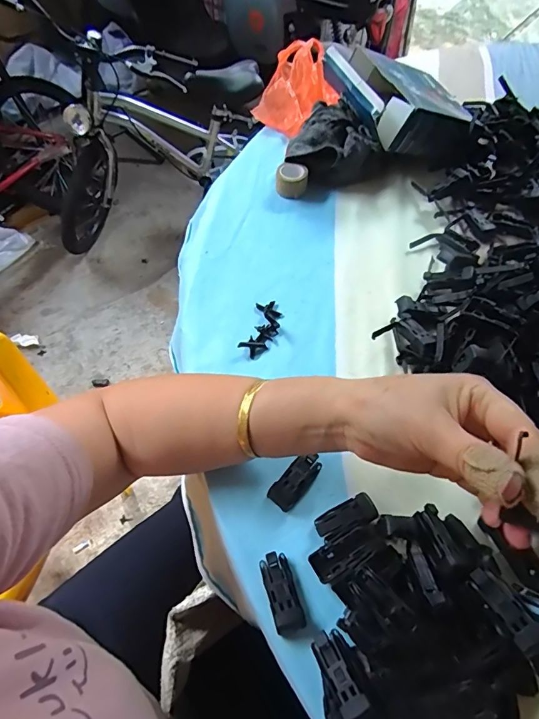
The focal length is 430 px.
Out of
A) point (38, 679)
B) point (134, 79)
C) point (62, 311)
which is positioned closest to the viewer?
point (38, 679)

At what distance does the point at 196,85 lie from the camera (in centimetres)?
128.9

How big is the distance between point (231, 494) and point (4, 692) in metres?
0.175

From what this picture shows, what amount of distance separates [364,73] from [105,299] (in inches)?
50.11

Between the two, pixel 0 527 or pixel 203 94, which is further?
pixel 203 94

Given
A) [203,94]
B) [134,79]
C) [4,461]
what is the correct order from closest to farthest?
1. [4,461]
2. [203,94]
3. [134,79]

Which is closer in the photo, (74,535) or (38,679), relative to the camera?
(38,679)

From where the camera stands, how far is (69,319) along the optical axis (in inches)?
59.27

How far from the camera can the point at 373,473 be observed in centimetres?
34.9

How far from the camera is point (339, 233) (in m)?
0.491

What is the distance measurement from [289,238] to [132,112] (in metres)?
1.144

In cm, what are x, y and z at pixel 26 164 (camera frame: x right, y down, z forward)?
(-88.8, -71.4, 157.9)

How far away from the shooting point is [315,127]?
0.528m

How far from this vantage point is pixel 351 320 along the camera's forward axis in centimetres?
42.2

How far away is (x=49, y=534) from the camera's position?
259 mm

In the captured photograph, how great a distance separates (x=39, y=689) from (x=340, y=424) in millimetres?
202

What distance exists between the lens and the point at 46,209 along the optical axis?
1.833 m

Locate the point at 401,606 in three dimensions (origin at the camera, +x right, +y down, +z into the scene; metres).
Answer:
(0.078, 0.146, 0.256)

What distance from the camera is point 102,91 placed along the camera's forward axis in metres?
1.291

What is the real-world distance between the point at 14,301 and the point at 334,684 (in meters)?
1.685

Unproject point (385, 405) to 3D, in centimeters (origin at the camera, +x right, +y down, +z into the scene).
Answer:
(6.4, 2.5, 23.7)

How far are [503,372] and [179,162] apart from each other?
153.7 centimetres

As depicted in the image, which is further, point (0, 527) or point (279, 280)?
point (279, 280)
